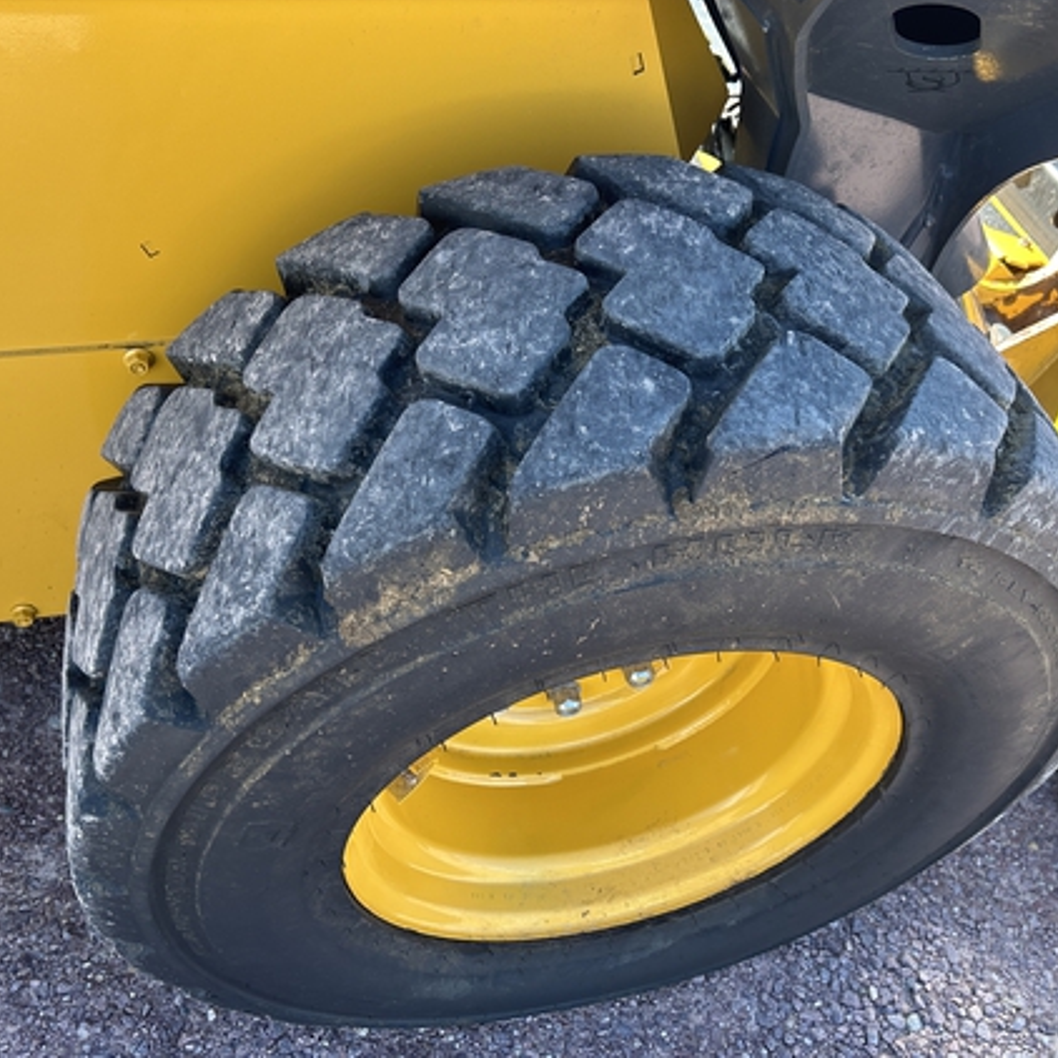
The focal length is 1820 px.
Any idea how far the tire sidewall at (x=547, y=635) is from the black rubber tire at (x=547, y=555) (metres)? No need to be exact.
Approximately 0.1 meters.
Give the depth of the tire sidewall at (x=547, y=635) relative to the camera. (Unit: metres) No need to be exact.
Approximately 1.7 meters.
